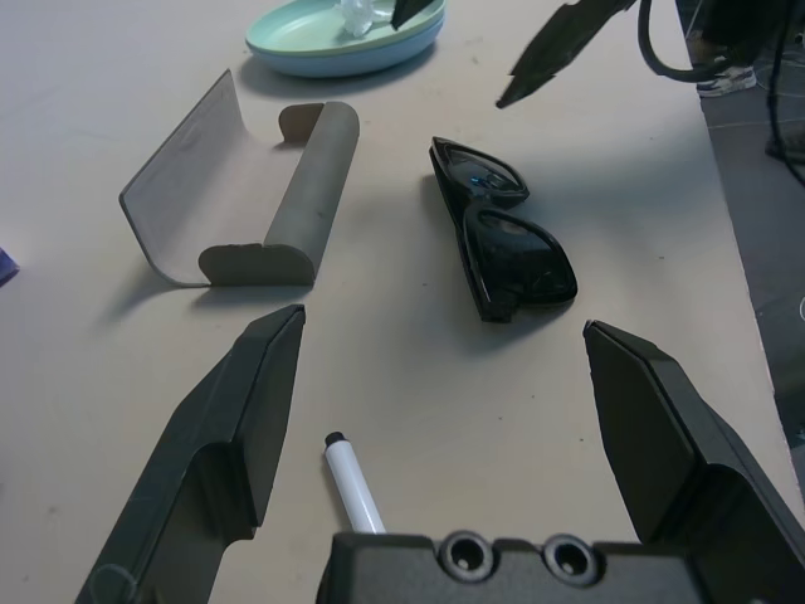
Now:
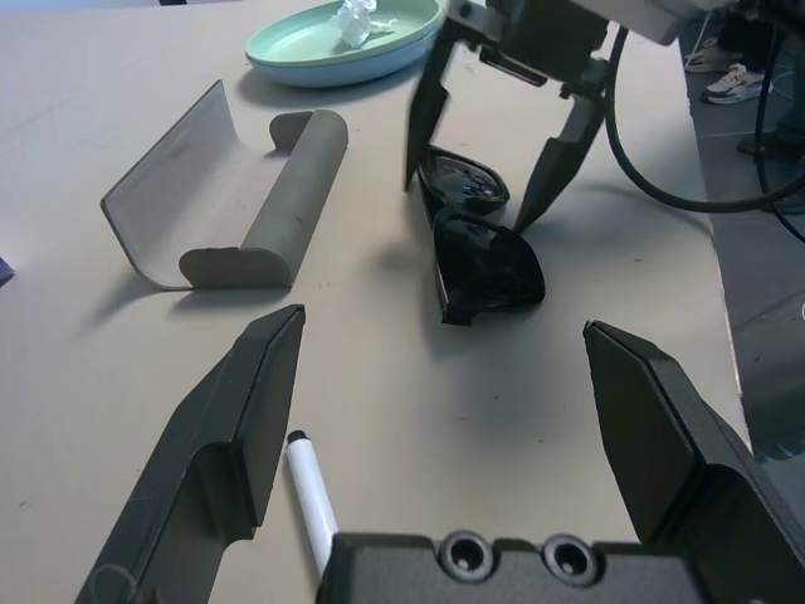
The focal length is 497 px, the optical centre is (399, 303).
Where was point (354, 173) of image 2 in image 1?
[367, 166]
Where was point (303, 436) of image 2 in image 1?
[342, 437]
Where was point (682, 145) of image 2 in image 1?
[695, 138]
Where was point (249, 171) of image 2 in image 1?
[259, 164]
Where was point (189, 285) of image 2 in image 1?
[207, 281]
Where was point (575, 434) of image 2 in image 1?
hidden
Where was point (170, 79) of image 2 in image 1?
[167, 68]
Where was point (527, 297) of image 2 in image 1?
[560, 293]
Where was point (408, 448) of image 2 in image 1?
[447, 447]
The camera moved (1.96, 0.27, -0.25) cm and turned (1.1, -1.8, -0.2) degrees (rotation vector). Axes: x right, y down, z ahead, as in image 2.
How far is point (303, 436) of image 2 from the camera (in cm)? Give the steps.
Same point in image 1: (342, 437)
Lens distortion: small
With the camera's turn undone = (342, 437) rotated by (-1.1, 1.8, 0.2) degrees = (357, 447)
Disparity in x = 357 - 303 = 54 px
Pixels from centre = 357 - 399 = -42 px
Depth = (focal length * move right - pixels from centre * move ahead) / disparity = (497 * 1.96 - (-42) * (-0.25)) / 54 = (974.12 - 10.5) / 54 = 963.62 / 54 = 17.8 cm
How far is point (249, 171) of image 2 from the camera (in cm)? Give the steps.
Same point in image 1: (259, 164)
Lens distortion: small
With the camera's turn undone = (259, 164) rotated by (-1.1, 1.8, 0.2) degrees = (277, 175)
Disparity in x = 277 - 249 = 28 px
Pixels from centre = 277 - 399 = -122 px
Depth = (focal length * move right - pixels from centre * move ahead) / disparity = (497 * 1.96 - (-122) * (-0.25)) / 28 = (974.12 - 30.5) / 28 = 943.62 / 28 = 33.7 cm
